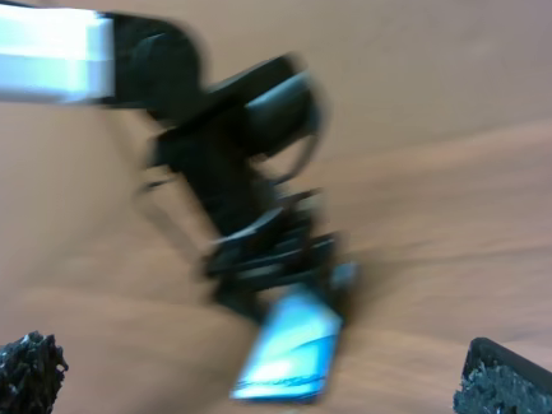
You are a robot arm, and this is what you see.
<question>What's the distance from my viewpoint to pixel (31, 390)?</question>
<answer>8.1 cm</answer>
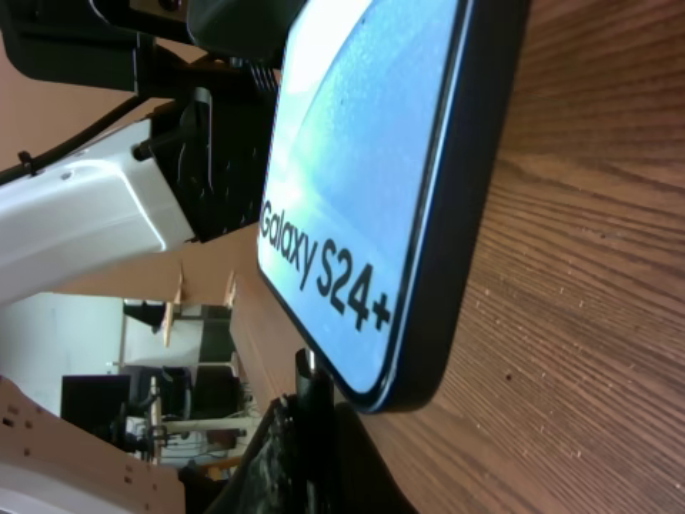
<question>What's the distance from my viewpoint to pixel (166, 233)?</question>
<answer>22.9 cm</answer>
